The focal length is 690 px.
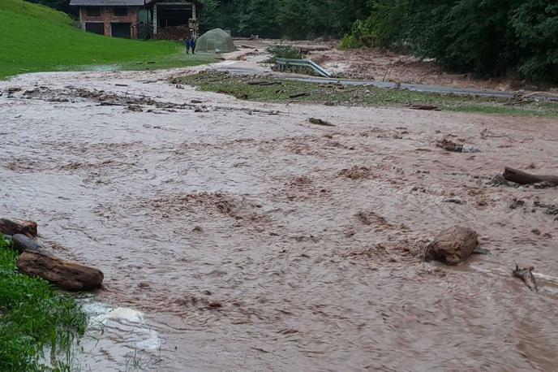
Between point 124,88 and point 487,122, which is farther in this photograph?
point 124,88

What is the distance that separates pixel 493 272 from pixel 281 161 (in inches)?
230

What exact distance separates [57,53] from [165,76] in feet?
44.9

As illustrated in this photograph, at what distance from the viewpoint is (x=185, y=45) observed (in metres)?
65.1

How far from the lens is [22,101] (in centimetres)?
1983

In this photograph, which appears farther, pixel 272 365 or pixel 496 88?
pixel 496 88

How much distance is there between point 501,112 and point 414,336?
1494 centimetres

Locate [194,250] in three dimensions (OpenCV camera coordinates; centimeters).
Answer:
(-90, 69, 735)

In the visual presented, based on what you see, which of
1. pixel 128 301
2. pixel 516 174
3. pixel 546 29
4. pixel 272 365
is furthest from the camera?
pixel 546 29

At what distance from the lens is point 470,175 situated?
1100 centimetres

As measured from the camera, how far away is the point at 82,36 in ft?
187

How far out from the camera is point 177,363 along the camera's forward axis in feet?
15.6

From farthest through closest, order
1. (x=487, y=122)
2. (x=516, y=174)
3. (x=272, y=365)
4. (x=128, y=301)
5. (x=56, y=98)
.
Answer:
(x=56, y=98), (x=487, y=122), (x=516, y=174), (x=128, y=301), (x=272, y=365)

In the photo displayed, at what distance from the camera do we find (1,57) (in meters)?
36.5

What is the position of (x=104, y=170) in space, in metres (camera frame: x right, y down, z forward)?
(-2.84, -0.24, 11.20)

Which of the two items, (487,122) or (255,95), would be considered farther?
(255,95)

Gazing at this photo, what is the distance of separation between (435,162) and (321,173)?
2.21m

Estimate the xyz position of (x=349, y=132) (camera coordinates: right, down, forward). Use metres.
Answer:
(1.56, -1.17, 15.19)

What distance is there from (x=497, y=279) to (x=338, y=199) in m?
3.33

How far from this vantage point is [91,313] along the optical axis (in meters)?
5.43

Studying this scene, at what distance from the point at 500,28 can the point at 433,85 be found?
3.59 m

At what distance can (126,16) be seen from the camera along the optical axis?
75.8 meters

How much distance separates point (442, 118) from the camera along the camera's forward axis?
58.3ft
